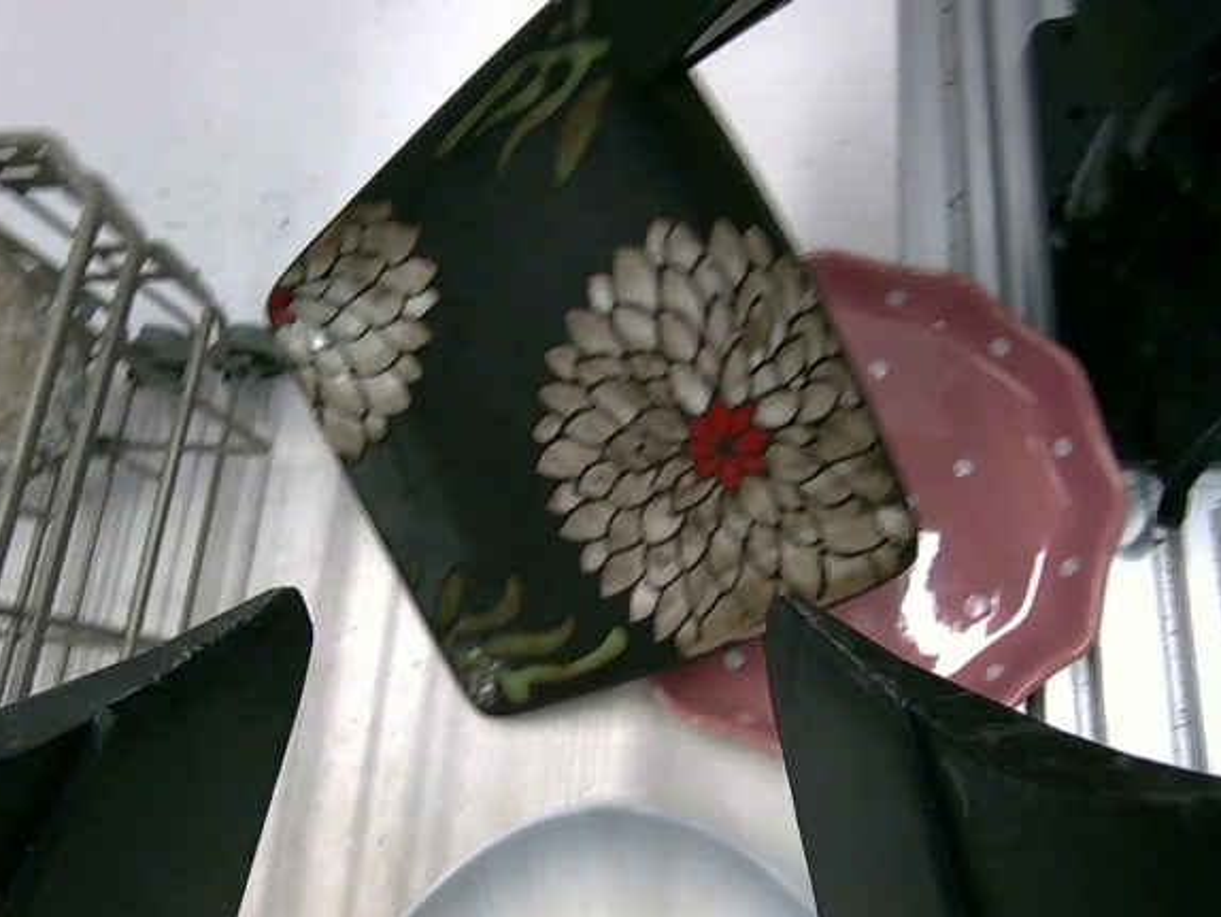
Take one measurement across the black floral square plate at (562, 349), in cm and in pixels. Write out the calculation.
Physical span ≈ 20.3 cm
Edges: (493, 57), (667, 669)
Span in the image = √((667 − 493)² + (669 − 57)²) = 636 px
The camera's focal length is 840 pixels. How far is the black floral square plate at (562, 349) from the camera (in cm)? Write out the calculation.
Distance = focal length × physical span / span in the image = 840 × 20.3 / 636 = 26.8 cm
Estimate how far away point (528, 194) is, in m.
0.27
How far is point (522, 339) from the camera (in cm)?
28.9
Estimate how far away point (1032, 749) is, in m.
0.08
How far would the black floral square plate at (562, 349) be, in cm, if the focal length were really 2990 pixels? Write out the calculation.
Distance = focal length × physical span / span in the image = 2990 × 20.3 / 636 = 95.4 cm
